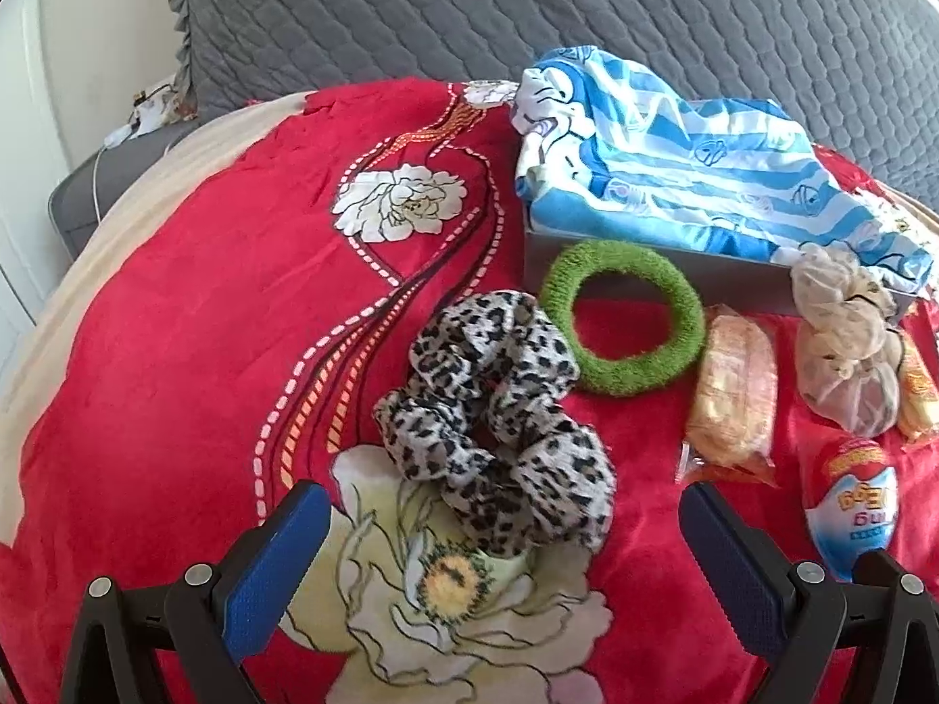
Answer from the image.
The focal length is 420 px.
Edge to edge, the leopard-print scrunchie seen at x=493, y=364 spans 0.060 m.
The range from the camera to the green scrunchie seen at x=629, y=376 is 0.177 m.
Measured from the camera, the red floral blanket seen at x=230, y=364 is 0.164 m away.
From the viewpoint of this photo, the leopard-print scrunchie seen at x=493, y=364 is 0.155 m away.
